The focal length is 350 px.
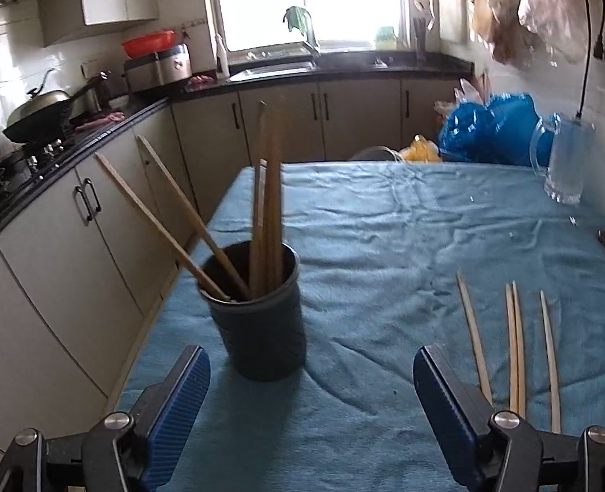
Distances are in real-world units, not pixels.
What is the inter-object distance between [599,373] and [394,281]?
0.845 ft

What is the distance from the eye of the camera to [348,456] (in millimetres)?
222

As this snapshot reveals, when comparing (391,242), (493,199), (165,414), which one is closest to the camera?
(165,414)

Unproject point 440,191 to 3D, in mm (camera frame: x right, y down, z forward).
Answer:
(230, -93, 539)

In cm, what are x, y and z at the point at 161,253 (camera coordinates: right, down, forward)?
(-63.7, 2.7, 146.7)

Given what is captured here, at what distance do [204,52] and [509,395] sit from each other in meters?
2.20

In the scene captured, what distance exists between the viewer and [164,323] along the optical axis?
0.35m

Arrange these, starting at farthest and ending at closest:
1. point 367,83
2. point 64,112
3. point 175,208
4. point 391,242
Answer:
point 175,208, point 367,83, point 64,112, point 391,242

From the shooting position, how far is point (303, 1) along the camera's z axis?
1.68 metres

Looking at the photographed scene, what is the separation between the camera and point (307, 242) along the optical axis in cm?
45.6

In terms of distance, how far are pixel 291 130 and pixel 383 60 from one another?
2.053ft

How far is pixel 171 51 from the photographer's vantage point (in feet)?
4.48

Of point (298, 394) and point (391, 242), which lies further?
point (391, 242)

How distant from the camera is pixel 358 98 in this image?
4.682 feet

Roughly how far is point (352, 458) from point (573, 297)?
1.048ft

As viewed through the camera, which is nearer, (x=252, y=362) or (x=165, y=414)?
(x=165, y=414)

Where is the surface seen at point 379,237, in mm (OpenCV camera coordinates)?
(102, -12, 449)

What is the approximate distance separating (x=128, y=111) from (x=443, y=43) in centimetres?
165.9

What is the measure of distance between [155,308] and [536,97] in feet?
5.37

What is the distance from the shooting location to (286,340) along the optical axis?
0.27m

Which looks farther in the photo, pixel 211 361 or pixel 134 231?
pixel 134 231

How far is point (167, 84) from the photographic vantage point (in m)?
1.42

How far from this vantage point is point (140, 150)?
1.27 m
